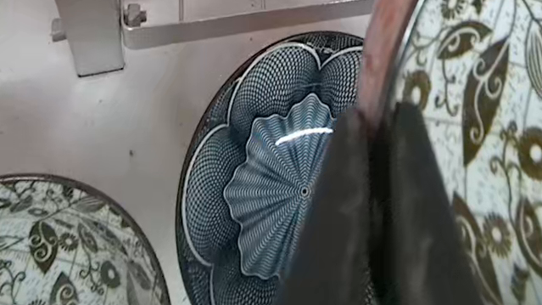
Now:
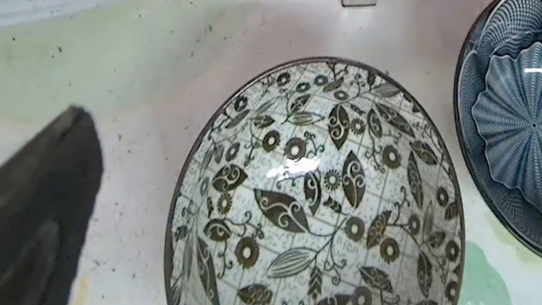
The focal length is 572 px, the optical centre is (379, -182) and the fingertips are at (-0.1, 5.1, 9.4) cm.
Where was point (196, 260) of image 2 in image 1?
out of view
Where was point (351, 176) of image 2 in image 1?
[61, 304]
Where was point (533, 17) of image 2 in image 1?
[301, 69]
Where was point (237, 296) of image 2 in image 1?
out of view
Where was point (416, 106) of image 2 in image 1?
[126, 220]
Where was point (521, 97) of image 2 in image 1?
[291, 160]
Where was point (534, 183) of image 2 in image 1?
[294, 264]
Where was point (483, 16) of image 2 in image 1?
[229, 83]
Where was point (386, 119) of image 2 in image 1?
[98, 233]
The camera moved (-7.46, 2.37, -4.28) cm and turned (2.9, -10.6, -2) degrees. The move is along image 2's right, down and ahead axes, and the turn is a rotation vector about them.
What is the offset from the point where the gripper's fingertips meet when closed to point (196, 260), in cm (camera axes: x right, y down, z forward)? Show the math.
In image 1: out of view, so can't triangulate
Depth: about 23.3 cm
Right of the camera: about -7.4 cm
Down from the camera: about 16.9 cm
From the fingertips = (right, down, depth) - fingertips = (-7.4, 16.9, 23.3) - (-0.1, 5.1, 9.4) = (-7.3, 11.8, 13.9) cm
Is that point where the fingertips would close? no
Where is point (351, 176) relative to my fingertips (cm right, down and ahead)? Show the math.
In image 1: (61, 304)
Lens distortion: small
With the camera's turn undone = (61, 304) rotated by (-2.9, 10.6, 2) degrees = (162, 303)
Disparity in x = 162 - 351 = -189 px
Pixels from centre = 162 - 379 = -217 px
Depth = (focal length * move right - pixels from centre * move ahead) / disparity = (572 * (-7.46) - (-217) * (-4.28)) / (-189) = (-4267.12 - 928.76) / (-189) = -5195.88 / (-189) = 27.5 cm
Right of the camera: about -1.3 cm
Down from the camera: about 16.1 cm
From the fingertips = (right, down, depth) - fingertips = (-1.3, 16.1, 27.5) - (-0.1, 5.1, 9.4) = (-1.2, 11.0, 18.1) cm
Is that point where the fingertips would close? no
